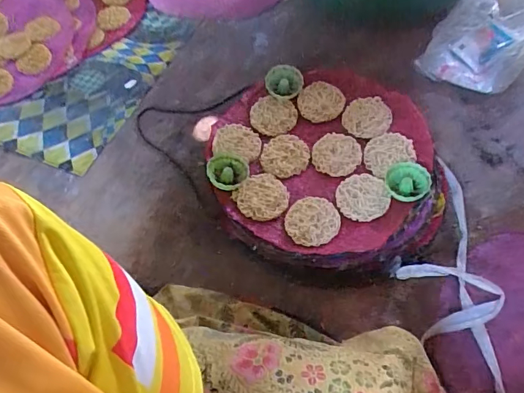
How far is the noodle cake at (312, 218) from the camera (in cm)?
65.9
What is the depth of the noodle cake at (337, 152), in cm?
71.9
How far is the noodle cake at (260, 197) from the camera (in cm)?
68.3
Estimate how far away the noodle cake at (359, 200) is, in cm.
67.5
